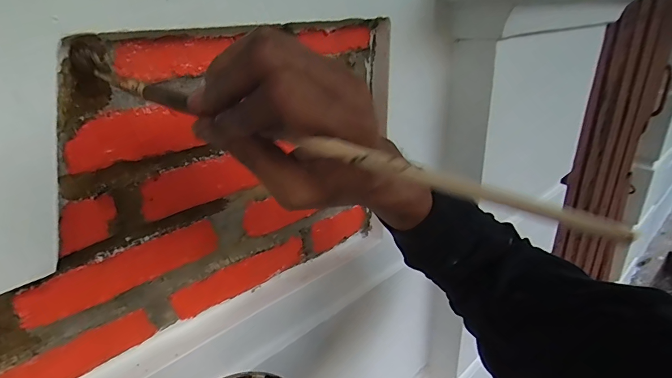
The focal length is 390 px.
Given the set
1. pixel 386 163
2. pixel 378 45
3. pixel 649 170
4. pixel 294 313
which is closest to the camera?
pixel 386 163

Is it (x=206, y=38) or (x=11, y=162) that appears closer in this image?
(x=11, y=162)

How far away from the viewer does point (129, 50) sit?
273 mm

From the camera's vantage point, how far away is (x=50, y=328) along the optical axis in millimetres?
308

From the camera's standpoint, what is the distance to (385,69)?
42.3cm

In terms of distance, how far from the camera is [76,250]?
29.9cm

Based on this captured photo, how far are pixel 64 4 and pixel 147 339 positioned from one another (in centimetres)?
28.5

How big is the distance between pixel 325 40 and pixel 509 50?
521 millimetres

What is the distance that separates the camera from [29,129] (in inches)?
9.28

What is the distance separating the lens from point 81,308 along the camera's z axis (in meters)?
0.31

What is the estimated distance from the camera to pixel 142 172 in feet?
1.03

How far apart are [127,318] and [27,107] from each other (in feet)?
0.66

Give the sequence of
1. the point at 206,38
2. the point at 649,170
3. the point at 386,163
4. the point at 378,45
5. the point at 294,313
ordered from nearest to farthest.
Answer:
1. the point at 386,163
2. the point at 206,38
3. the point at 378,45
4. the point at 294,313
5. the point at 649,170

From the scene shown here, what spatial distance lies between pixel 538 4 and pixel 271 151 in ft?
1.70

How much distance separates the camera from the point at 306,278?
0.47m

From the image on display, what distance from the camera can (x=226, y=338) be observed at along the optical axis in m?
0.46

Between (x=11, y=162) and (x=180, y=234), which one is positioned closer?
(x=11, y=162)

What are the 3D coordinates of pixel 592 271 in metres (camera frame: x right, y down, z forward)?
(0.861, 0.278, 1.297)

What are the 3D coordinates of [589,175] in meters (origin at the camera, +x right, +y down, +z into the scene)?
(0.700, -0.037, 1.068)

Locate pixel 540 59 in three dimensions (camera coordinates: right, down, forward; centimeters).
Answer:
(37.5, -23.7, 70.9)

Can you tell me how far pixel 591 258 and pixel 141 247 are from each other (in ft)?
4.48

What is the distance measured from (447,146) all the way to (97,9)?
43.4 cm

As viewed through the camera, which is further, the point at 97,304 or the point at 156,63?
the point at 97,304
